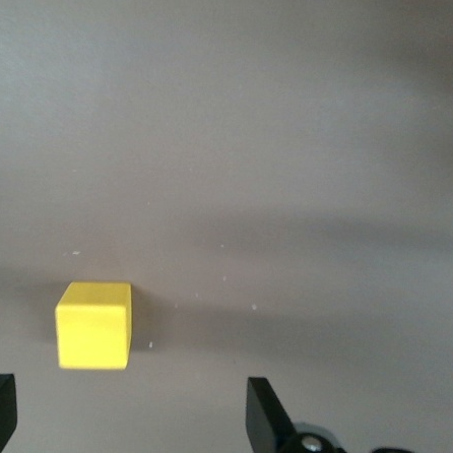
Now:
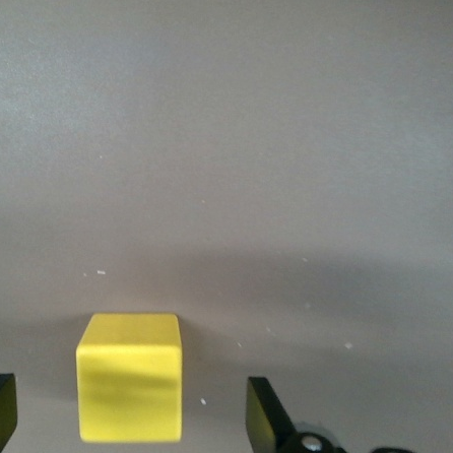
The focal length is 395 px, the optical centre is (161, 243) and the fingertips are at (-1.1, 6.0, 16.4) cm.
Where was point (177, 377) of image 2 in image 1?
[123, 326]
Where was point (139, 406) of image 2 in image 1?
[99, 345]
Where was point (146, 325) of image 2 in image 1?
[108, 290]
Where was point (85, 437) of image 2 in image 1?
[62, 365]
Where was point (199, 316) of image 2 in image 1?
[147, 284]
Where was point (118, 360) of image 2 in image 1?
[84, 314]
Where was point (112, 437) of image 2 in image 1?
[80, 364]
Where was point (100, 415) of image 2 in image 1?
[71, 351]
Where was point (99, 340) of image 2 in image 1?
[73, 301]
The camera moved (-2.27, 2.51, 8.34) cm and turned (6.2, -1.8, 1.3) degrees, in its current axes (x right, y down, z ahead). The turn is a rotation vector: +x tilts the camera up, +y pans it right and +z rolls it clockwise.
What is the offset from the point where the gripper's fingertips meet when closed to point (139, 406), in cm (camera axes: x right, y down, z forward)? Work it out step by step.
Same point in image 1: (99, 345)
Lens distortion: small
With the camera's turn undone = (99, 345) rotated by (-6.2, 1.8, -1.3) degrees = (113, 393)
Parallax in x = 113 − 139 = -26 px
Pixels from centre = 113 − 161 = -48 px
Depth = (focal length × move right − pixels from centre × move ahead) / parallax = (395 × (-2.27) − (-48) × 8.34) / (-26) = (-896.65 − (-400.32)) / (-26) = -496.33 / (-26) = 19.1 cm
Right of the camera = (x − centre x) × depth / focal length = (139 − 161) × 19.1 / 395 = -1.1 cm
Down from the camera = (y − centre y) × depth / focal length = (406 − 243) × 19.1 / 395 = 7.9 cm
Offset = (right, down, depth) − fingertips = (-1.1, 7.9, 19.1) − (-1.1, 6.0, 16.4) = (0.0, 1.9, 2.7) cm
Between the fingers? no
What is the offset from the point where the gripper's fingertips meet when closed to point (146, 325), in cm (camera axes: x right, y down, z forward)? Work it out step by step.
Same point in image 1: (108, 290)
Lens distortion: small
With the camera's turn undone = (108, 290) rotated by (-6.2, 1.8, -1.3) degrees = (121, 335)
Parallax in x = 121 − 146 = -25 px
Pixels from centre = 121 − 161 = -40 px
Depth = (focal length × move right − pixels from centre × move ahead) / parallax = (395 × (-2.27) − (-40) × 8.34) / (-25) = (-896.65 − (-333.6)) / (-25) = -563.05 / (-25) = 22.5 cm
Right of the camera = (x − centre x) × depth / focal length = (146 − 161) × 22.5 / 395 = -0.9 cm
Down from the camera = (y − centre y) × depth / focal length = (325 − 243) × 22.5 / 395 = 4.7 cm
Offset = (right, down, depth) − fingertips = (-0.9, 4.7, 22.5) − (-1.1, 6.0, 16.4) = (0.2, -1.3, 6.1) cm
Between the fingers? no
